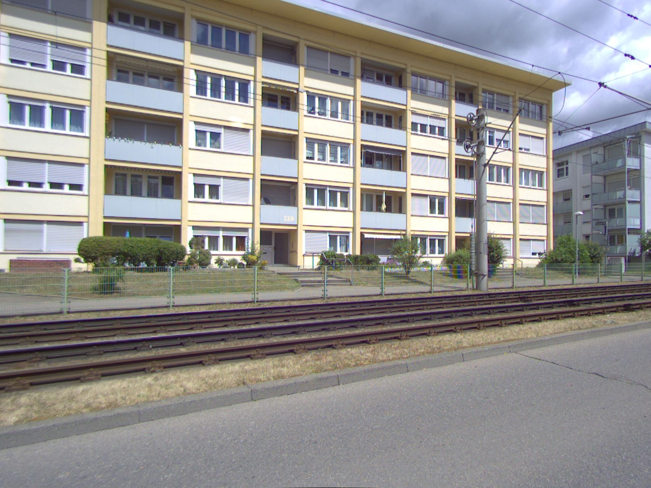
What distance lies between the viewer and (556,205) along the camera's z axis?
48691 millimetres

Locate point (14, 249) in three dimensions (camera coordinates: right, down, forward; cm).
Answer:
(-1360, 25, 1774)

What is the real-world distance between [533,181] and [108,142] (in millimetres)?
29584

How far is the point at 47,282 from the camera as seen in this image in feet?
46.8

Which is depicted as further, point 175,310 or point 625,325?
point 175,310

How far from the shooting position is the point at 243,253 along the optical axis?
66.5 feet

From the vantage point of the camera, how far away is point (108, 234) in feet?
65.8

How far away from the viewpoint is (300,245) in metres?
23.2

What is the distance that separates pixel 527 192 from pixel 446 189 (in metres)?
8.09

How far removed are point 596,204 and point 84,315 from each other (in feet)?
163

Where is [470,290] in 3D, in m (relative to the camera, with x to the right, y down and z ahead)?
(6.12, 1.86, 16.74)

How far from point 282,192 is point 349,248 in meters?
5.21

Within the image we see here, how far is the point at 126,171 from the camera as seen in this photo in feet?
67.2

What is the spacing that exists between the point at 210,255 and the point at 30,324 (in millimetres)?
12559

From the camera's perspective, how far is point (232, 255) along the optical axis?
20.3m

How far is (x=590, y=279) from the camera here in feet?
73.9

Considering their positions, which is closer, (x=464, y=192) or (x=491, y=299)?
(x=491, y=299)

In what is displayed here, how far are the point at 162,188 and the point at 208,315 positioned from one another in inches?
509

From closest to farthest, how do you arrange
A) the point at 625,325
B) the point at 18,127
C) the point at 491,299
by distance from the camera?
the point at 625,325
the point at 491,299
the point at 18,127

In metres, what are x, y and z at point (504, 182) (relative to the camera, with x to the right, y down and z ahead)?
(13.53, -4.46, 30.13)

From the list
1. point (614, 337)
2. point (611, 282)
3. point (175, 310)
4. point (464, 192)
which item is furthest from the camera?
point (464, 192)

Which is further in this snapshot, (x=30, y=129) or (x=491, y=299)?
(x=30, y=129)

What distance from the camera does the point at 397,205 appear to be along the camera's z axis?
89.1 ft
